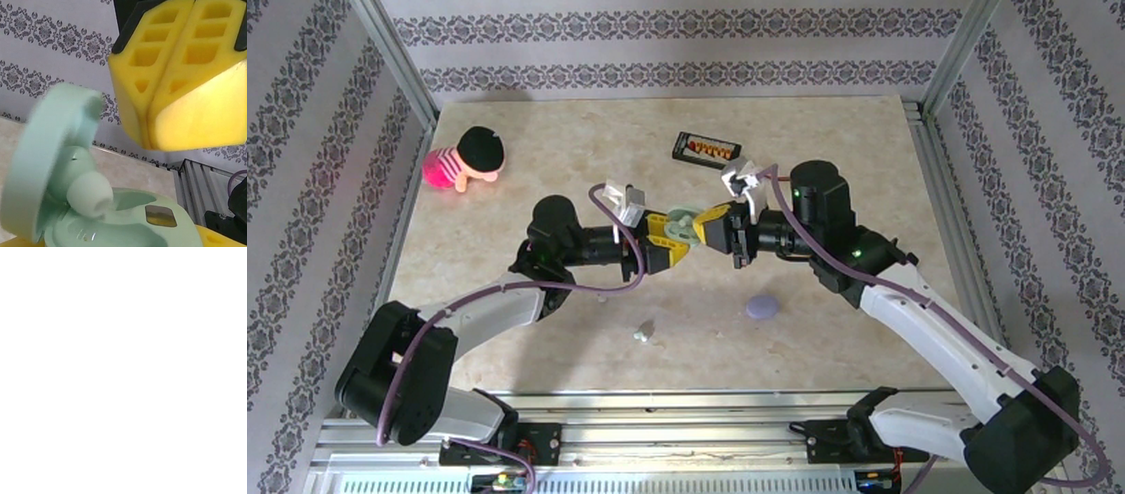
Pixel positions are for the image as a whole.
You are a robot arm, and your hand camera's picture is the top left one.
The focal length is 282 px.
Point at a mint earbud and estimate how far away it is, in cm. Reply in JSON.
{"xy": [88, 197], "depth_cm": 7.2}
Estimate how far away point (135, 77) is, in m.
0.095
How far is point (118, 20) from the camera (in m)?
0.150
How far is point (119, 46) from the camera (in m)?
0.109
